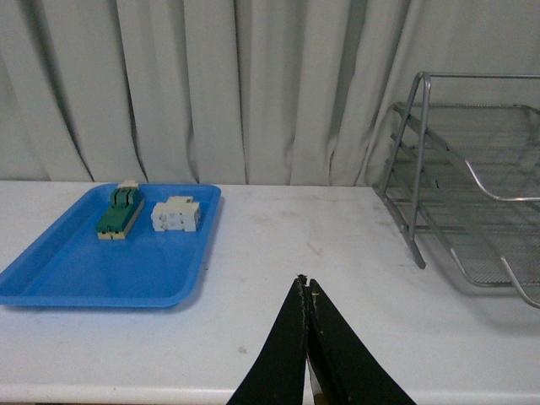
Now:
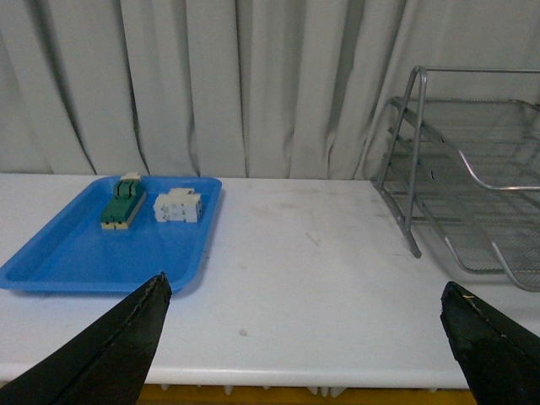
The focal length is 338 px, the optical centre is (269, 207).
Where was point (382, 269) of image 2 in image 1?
[386, 281]
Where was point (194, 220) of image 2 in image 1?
[193, 229]
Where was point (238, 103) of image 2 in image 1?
[237, 109]
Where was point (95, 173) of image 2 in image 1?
[93, 180]
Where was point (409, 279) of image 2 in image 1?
[414, 292]
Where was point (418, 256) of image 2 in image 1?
[423, 266]
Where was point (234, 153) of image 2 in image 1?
[234, 159]
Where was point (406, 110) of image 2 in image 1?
[409, 116]
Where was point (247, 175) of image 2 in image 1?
[247, 182]
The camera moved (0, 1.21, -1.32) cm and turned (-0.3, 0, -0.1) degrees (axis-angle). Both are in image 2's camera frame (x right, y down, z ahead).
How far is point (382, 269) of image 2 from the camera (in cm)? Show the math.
In image 1: (386, 281)
Lens distortion: small
Corrected for the turn = (386, 281) rotated by (0.3, 0, 0.1) degrees = (386, 279)
Shift in y = 279 - 269 = 10 px
Pixels from centre = 279 - 207 = 72 px
Depth = (focal length * move down - pixels from centre * move ahead) / shift = (338 * 1.21 - 72 * (-1.32)) / 10 = (408.98 - (-95.04)) / 10 = 504.02 / 10 = 50.4 cm
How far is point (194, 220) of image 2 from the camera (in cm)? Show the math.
In image 1: (193, 229)
Lens distortion: small
Corrected for the turn = (193, 229) rotated by (0.3, 0, 0.1) degrees = (193, 227)
Shift in y = 227 - 220 = 7 px, too small to triangulate
Estimated depth ≈ 59.2 cm
